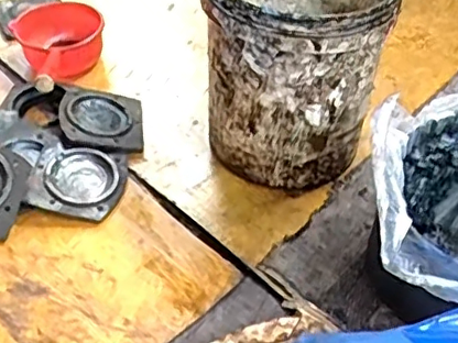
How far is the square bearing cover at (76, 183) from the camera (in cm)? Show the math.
Opposite edges: (30, 172), (123, 192)
Real span ≈ 15.4 cm
Span in pixels = √((123 - 30)² + (192 - 172)²) = 95 px
Focal length ≈ 650 px
Depth = focal length × real span / span in pixels = 650 × 15.4 / 95 = 105.4 cm
